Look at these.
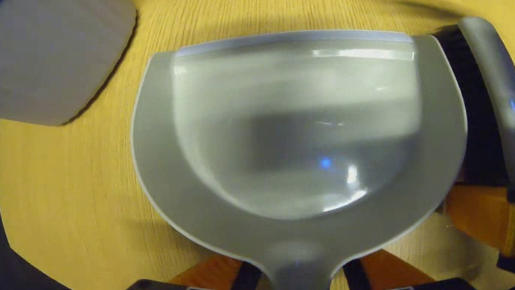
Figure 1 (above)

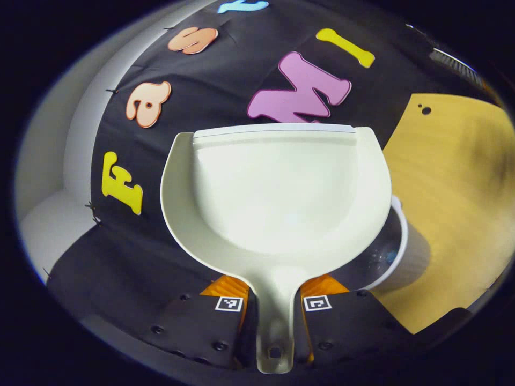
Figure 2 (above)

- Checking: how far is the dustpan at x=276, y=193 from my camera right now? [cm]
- about 13.6 cm
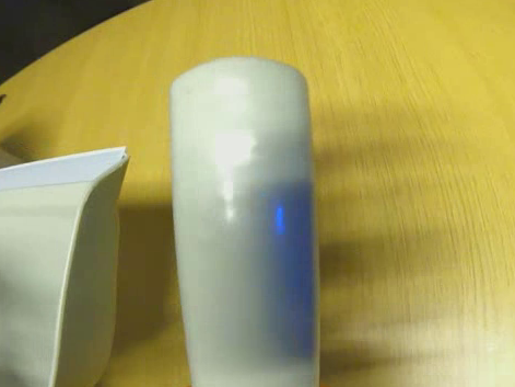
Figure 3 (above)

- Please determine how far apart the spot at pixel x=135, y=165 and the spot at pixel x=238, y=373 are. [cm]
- about 26.4 cm
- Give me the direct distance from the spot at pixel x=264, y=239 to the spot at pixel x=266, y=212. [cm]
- about 0.7 cm
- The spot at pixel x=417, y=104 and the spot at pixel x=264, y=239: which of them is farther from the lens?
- the spot at pixel x=417, y=104
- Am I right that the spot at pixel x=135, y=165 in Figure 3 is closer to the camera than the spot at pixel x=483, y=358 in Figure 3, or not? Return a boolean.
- false
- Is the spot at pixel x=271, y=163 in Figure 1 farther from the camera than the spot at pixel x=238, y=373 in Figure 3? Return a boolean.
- true
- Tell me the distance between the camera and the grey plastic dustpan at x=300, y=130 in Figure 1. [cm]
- about 13.7 cm
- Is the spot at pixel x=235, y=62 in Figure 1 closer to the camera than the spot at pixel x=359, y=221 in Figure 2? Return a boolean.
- false
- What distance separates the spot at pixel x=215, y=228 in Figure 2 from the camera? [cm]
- about 14.0 cm
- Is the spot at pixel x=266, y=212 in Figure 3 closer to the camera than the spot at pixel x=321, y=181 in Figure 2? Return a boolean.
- true
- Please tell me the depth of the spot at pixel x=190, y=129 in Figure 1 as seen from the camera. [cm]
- about 14.9 cm
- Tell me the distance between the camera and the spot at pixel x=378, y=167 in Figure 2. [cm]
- about 11.1 cm
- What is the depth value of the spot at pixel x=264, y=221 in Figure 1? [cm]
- about 13.1 cm
